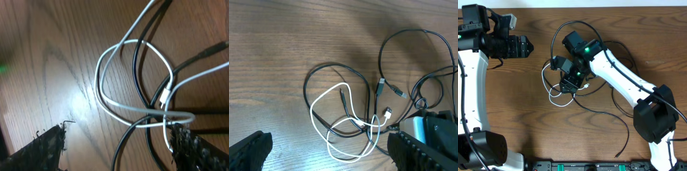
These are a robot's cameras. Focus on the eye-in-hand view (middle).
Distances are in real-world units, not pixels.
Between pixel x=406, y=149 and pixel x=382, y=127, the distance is 33.1 cm.
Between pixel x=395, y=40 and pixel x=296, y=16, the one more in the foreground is pixel x=296, y=16.
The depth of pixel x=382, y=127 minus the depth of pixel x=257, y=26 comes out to 10.5 cm.
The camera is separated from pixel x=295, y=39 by 32.2 cm.
